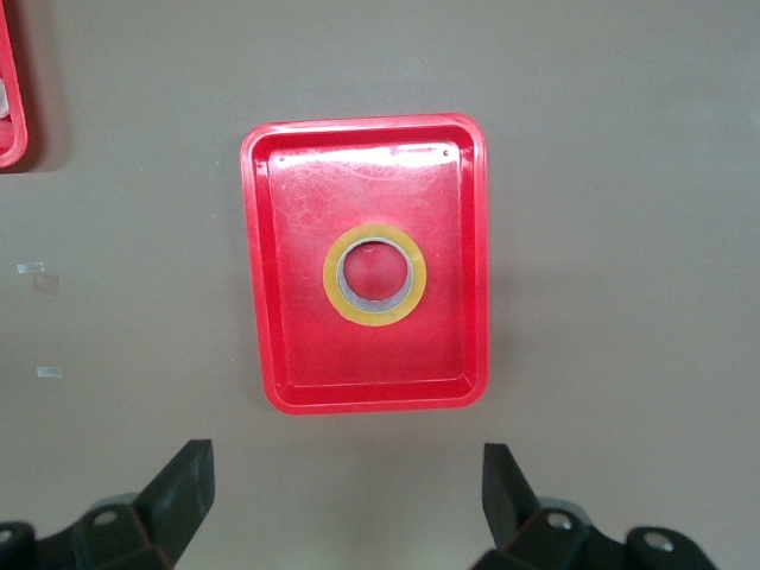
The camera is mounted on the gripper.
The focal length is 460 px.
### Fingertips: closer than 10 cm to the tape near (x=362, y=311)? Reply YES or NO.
NO

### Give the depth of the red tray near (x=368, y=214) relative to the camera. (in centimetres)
approx. 53 cm

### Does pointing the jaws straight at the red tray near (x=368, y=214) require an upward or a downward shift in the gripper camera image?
up

